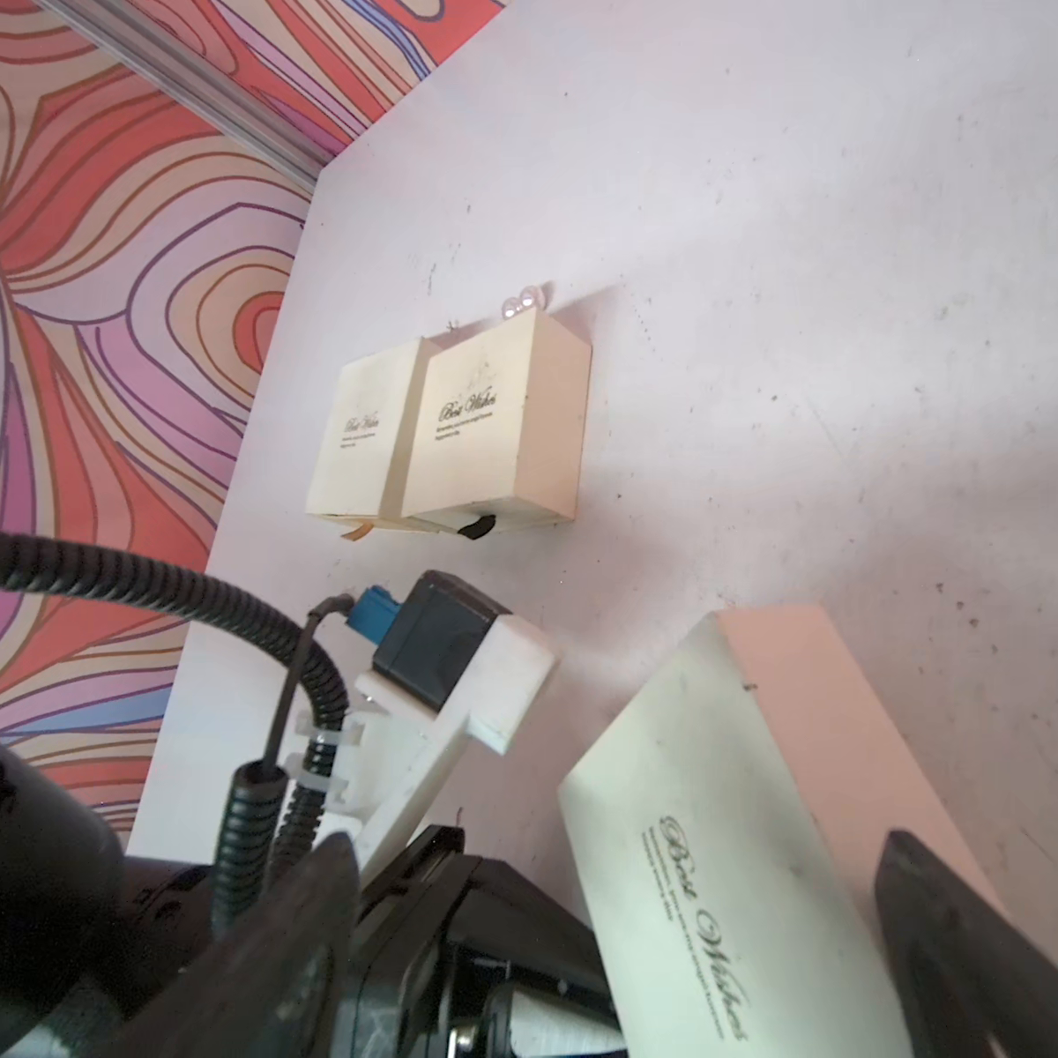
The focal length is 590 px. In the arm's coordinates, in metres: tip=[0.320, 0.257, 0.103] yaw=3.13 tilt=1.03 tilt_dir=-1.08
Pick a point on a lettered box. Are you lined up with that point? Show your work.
Lettered box: pixel (711, 870)
Going straight down, the gripper lands at: (711, 853)
Offset right in the picture ~ 0.000 m
Offset up in the picture ~ -0.003 m
Picture right, in the arm's axes = (cos(yaw), sin(yaw)) = (cos(3.13), sin(3.13)) = (-1.000, 0.012)
Picture up, in the arm's axes = (-sin(yaw), cos(yaw)) = (-0.012, -1.000)
Move = offset right * picture right + offset up * picture up = 0.000 * (-1.000, 0.012) + (-0.003) * (-0.012, -1.000) = (0.000, 0.003) m
Goal = tip + move = (0.320, 0.257) + (0.000, 0.003) = (0.320, 0.260) m
Length of the move = sqrt(0.000**2 + 0.003**2) = 0.003 m
Lined up (within 0.02 m)? 0.003 < 0.02, so yes
